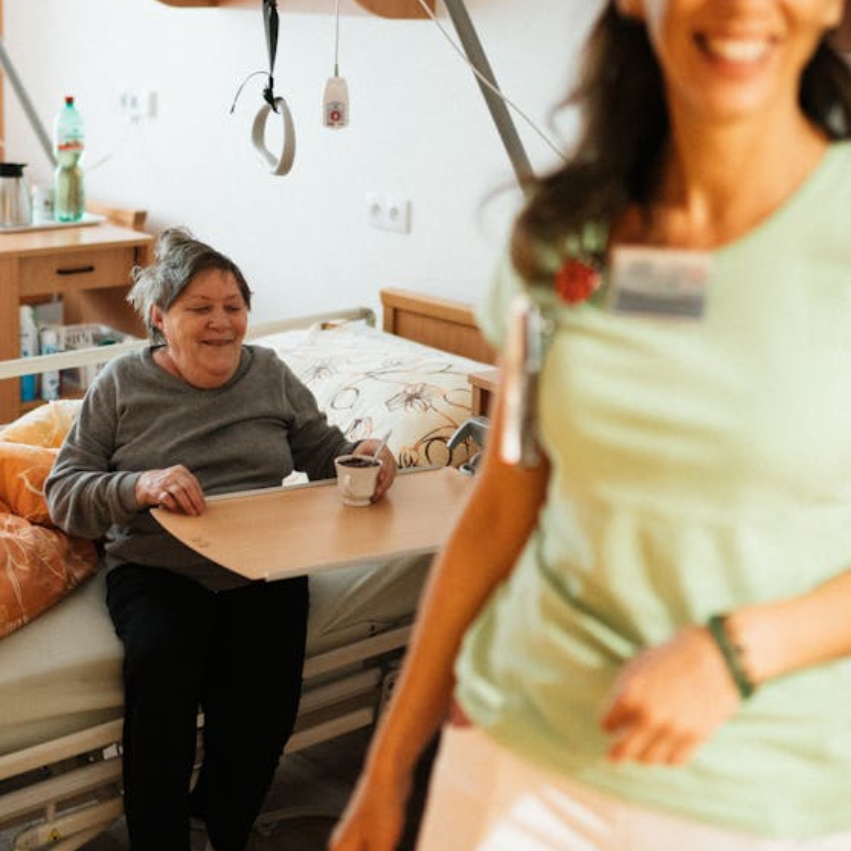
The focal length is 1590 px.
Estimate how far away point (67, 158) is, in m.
4.84
